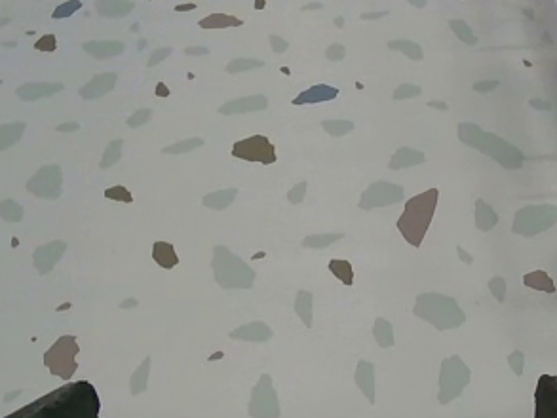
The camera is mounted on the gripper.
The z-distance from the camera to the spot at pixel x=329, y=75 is 12.8 in.
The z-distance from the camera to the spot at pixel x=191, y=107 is 12.8 in.
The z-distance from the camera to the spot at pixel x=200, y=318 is 10.0 in.
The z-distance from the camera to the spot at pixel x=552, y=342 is 8.9 in.
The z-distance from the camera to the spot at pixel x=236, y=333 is 9.8 in.
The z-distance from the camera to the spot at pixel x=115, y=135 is 12.6 in.
